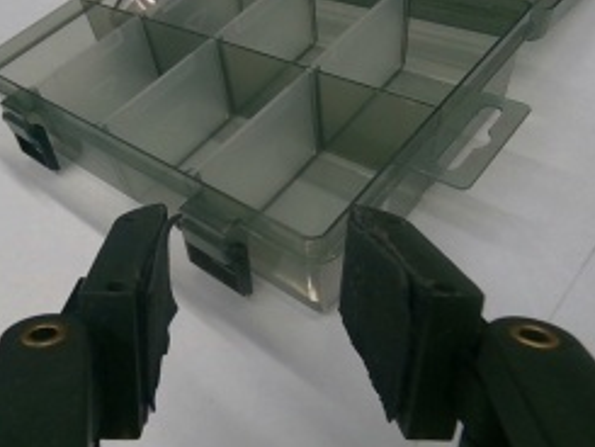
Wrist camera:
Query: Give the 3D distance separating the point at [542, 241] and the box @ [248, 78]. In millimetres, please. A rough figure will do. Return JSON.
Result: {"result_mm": 122}
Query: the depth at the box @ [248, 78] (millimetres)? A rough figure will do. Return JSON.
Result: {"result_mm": 216}
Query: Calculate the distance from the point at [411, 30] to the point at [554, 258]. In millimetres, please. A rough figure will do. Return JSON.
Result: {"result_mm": 114}
